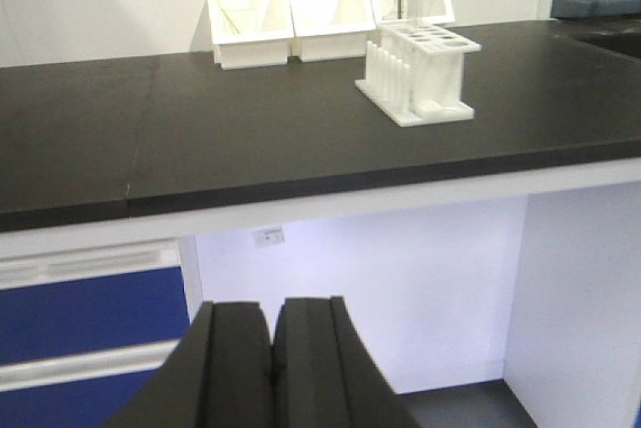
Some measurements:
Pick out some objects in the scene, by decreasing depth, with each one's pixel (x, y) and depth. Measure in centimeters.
1. white power outlet: [271, 236], 107.8 cm
2. white plastic rack: [414, 74], 73.9 cm

